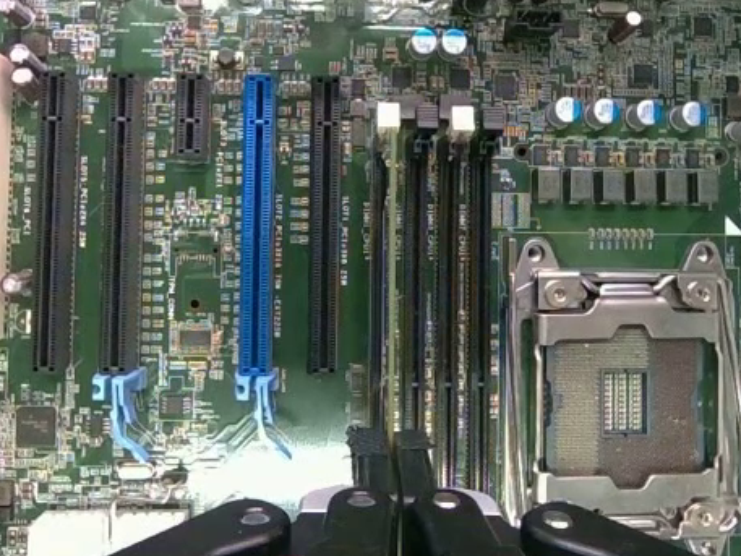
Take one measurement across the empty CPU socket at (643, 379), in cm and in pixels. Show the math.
True size ~ 7.6 cm
Opposite edges: (509, 375), (739, 382)
Apparent size = sqrt((739 - 509)**2 + (382 - 375)**2) = 230 px
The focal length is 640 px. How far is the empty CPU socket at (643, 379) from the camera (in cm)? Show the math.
Depth = focal length * true size / apparent size = 640 * 7.6 / 230 = 21.1 cm
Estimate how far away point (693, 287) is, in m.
0.204
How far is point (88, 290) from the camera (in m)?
0.198
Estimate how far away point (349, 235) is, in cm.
20.4
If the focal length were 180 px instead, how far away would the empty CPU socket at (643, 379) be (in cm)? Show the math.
Depth = focal length * true size / apparent size = 180 * 7.6 / 230 = 5.9 cm
